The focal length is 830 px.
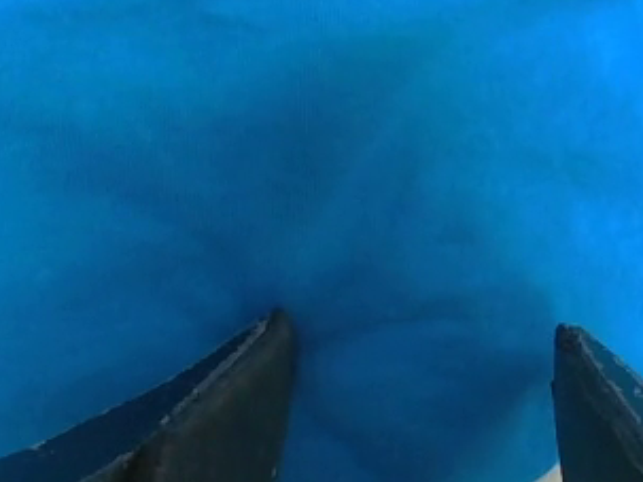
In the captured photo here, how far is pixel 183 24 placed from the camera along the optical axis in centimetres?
14.2

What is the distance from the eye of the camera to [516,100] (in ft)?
0.53

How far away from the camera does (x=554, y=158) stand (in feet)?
0.54

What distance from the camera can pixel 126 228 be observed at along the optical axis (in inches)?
5.60

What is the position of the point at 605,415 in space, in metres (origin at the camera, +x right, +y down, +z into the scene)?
(0.035, 0.021, 0.097)

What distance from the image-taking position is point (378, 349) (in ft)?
0.52

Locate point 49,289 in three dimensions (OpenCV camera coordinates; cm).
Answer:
(-4.2, 0.8, 13.8)

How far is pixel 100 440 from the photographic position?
3.75 inches

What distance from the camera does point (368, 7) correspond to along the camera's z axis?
0.494 ft

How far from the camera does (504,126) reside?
161mm

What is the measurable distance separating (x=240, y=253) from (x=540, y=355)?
0.06 meters

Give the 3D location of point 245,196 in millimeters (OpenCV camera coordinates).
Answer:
(-13, -8, 149)

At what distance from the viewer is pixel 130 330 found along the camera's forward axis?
0.14m

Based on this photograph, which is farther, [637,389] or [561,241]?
[561,241]

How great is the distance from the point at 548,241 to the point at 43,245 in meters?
0.09

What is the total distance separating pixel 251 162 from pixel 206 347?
33mm

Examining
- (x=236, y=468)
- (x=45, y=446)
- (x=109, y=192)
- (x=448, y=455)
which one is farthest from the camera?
(x=448, y=455)

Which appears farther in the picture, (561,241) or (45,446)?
(561,241)

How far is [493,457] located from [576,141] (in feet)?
0.22

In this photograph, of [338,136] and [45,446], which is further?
[338,136]

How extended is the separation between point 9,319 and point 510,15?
10.4cm

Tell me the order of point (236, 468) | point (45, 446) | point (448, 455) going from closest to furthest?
point (45, 446), point (236, 468), point (448, 455)
